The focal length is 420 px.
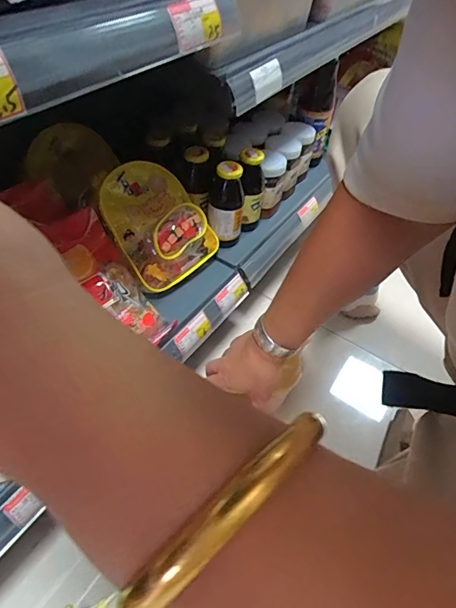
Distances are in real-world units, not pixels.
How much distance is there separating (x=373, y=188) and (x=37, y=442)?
1.014 ft

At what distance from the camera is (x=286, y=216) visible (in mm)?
844

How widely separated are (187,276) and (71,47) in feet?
1.31

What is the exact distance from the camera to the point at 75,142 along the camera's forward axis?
0.69 meters

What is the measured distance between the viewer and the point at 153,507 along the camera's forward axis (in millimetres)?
85

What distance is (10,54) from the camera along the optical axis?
27.7 centimetres

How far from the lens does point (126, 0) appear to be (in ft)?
1.08

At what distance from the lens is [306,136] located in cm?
86.0

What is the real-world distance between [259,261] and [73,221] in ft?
1.09

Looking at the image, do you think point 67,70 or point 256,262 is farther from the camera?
point 256,262

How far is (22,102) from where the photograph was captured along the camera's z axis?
0.29 metres

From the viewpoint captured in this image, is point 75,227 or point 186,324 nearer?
point 75,227

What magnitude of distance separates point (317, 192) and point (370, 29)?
0.33 metres

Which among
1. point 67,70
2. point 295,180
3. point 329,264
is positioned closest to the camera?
point 67,70

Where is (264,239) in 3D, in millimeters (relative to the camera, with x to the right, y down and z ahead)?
(70, -121, 792)

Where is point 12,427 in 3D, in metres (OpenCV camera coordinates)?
(-0.047, 0.027, 0.092)

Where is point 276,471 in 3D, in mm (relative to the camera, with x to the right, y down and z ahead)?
(10, 36, 89)

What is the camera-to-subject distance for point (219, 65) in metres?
0.54

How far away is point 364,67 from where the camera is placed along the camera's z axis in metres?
1.37

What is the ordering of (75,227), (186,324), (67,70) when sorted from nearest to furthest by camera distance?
1. (67,70)
2. (75,227)
3. (186,324)

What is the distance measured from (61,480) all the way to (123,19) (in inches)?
14.53

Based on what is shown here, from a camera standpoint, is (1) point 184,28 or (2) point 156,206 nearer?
(1) point 184,28

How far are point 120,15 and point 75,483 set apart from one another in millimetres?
366
